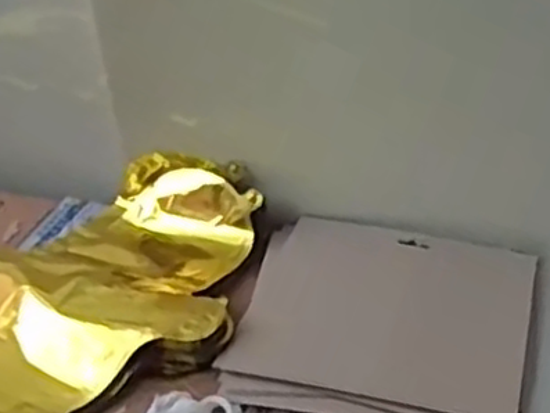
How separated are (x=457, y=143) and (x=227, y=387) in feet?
0.94

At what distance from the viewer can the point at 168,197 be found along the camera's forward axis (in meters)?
0.71

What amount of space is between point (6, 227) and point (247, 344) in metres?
0.24

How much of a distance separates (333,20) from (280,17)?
4.2 cm

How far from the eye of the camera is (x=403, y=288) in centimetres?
66.6

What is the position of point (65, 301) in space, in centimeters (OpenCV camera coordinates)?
(-14.1, 6.6, 62.1)

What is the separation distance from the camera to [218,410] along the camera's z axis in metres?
0.54

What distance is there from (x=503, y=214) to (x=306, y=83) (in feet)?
0.66

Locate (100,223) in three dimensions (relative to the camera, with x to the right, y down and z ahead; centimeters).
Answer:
(-13.5, 1.4, 70.9)

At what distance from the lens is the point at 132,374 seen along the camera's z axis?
1.881 ft

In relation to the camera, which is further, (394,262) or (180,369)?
(394,262)

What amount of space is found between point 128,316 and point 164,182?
153 mm

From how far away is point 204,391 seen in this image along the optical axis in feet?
1.85

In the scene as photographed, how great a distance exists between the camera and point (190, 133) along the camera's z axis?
0.70 m

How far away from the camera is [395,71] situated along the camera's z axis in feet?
2.24

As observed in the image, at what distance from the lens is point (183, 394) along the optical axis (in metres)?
0.56

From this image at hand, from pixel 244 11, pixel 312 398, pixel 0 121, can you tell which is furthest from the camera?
pixel 0 121

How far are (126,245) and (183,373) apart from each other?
154 millimetres

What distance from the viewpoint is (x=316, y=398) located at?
561 millimetres

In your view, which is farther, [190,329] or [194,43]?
[194,43]

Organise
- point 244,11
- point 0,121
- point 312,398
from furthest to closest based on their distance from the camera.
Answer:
point 0,121 > point 244,11 > point 312,398

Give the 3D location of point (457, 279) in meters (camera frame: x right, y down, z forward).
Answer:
(0.144, 0.058, 0.643)

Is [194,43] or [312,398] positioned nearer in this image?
[312,398]
